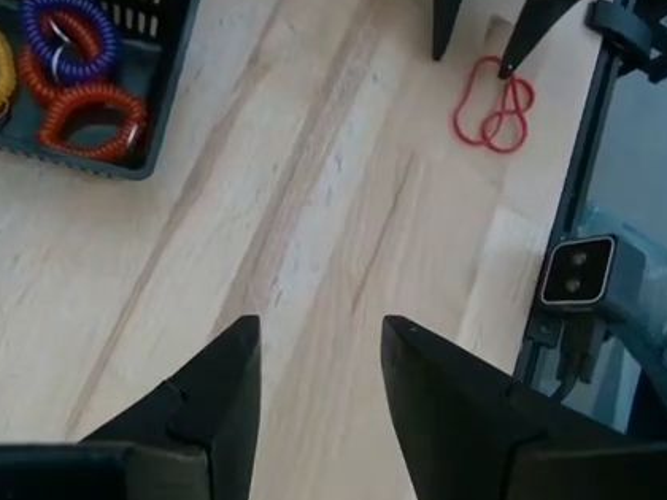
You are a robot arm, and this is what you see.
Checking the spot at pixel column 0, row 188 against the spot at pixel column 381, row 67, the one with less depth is the spot at pixel column 0, row 188.
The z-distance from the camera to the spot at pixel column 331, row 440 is 28.7 cm.
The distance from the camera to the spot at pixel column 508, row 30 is 38.6 cm.
